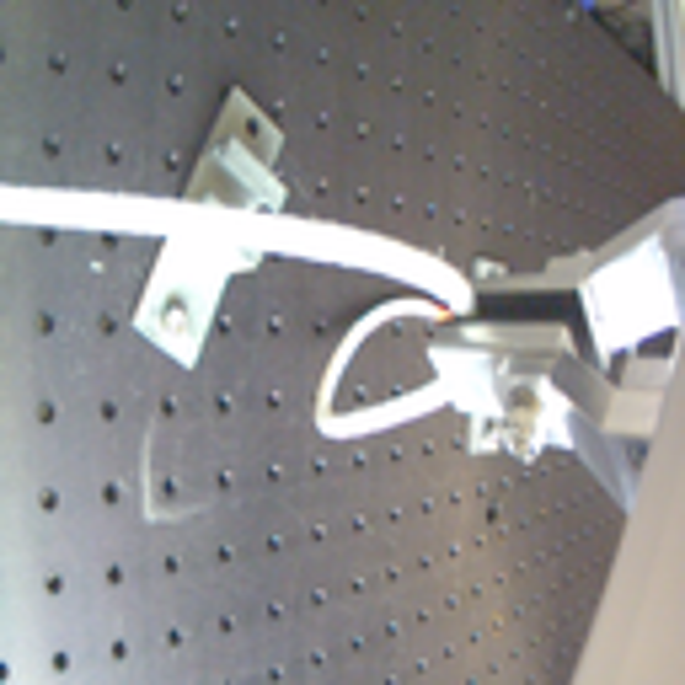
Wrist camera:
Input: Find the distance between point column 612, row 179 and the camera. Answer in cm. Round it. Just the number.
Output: 46
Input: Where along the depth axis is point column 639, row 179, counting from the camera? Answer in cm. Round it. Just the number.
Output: 50
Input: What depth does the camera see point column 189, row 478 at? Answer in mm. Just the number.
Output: 230
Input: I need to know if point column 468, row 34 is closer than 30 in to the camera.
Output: Yes
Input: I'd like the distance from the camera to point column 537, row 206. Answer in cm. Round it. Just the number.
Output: 38
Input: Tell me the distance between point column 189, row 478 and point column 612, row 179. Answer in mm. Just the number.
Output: 410
